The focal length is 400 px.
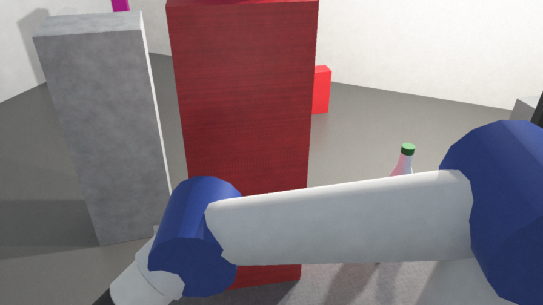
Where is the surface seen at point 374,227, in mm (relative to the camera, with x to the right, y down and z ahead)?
(87, 64, 340)

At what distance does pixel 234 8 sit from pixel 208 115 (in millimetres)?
169

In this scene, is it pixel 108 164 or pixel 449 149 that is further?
pixel 108 164

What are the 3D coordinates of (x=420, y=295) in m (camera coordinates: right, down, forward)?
(0.146, 0.140, 0.394)

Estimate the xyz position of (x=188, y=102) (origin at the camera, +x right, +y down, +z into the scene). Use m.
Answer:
(-0.127, -0.077, 0.619)

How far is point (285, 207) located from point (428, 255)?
0.443 feet

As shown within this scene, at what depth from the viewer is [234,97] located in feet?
2.061

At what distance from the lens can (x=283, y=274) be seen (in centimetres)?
87.9

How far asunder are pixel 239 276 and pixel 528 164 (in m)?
0.675

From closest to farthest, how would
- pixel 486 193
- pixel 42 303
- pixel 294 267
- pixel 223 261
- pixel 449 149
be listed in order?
pixel 486 193 < pixel 449 149 < pixel 223 261 < pixel 294 267 < pixel 42 303

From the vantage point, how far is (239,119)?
651 millimetres

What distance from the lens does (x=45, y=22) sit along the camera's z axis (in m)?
1.679

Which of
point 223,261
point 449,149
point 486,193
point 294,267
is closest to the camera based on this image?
point 486,193

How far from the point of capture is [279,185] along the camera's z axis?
0.741 meters

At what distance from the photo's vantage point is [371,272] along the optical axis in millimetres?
917

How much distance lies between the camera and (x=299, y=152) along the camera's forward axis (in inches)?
27.90

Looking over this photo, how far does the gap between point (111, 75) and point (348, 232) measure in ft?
5.167

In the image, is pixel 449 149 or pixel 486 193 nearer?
pixel 486 193

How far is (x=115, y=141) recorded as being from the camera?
1.850m

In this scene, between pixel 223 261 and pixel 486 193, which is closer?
pixel 486 193

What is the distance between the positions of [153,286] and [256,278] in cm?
44.3

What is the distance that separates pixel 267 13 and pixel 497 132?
35.7cm

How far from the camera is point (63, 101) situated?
169.1cm
